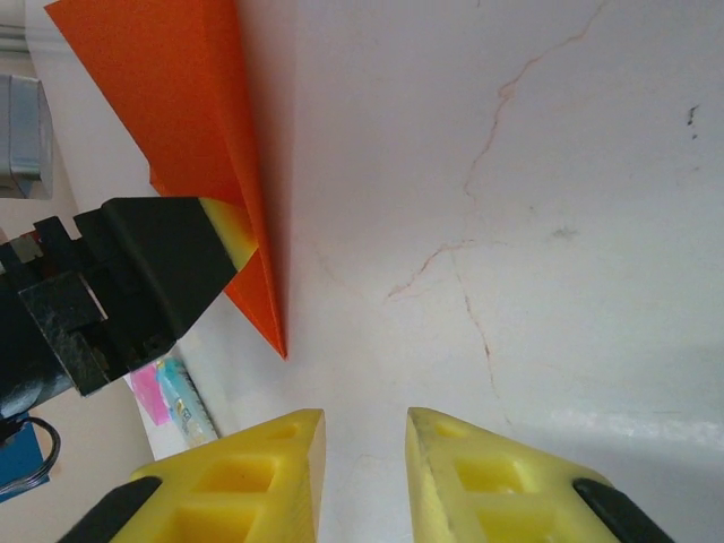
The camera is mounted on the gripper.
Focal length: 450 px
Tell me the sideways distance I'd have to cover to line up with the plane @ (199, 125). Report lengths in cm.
Maybe 8.2 cm left.
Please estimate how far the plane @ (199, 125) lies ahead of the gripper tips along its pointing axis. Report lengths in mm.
158 mm more.
